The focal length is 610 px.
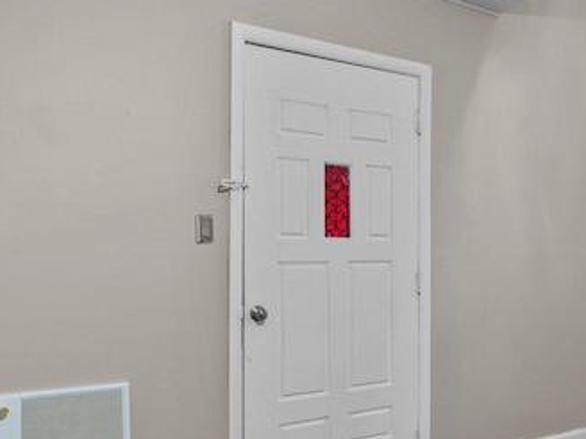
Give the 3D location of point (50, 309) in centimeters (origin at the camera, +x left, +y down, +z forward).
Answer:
(91, 35, 236)

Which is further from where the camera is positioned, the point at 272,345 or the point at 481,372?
the point at 481,372

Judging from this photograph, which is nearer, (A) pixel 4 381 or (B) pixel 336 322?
(A) pixel 4 381

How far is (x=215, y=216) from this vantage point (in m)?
2.66

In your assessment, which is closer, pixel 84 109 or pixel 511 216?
pixel 84 109

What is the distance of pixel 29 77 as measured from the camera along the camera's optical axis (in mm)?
2389

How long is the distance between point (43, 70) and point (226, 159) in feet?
2.50

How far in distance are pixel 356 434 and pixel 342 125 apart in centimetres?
151

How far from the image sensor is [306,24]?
292 centimetres

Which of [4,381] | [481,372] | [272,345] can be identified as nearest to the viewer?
[4,381]

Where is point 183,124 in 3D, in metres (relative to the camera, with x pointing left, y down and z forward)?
(0.45, -0.39, 2.63)

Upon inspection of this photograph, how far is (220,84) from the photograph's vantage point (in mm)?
2711

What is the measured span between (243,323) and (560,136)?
2296mm

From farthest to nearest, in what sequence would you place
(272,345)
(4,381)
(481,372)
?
(481,372) → (272,345) → (4,381)

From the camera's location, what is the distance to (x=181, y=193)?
2609 mm

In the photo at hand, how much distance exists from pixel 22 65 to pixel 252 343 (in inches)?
55.8

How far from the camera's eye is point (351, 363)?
2.94 meters

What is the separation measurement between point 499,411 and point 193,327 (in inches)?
73.6

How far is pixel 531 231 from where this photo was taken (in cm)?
353

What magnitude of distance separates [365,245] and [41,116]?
1.51 metres

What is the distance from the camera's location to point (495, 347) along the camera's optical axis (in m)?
3.36

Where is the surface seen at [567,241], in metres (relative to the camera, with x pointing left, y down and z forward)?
(-1.69, 0.14, 3.65)

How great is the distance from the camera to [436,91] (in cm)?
325
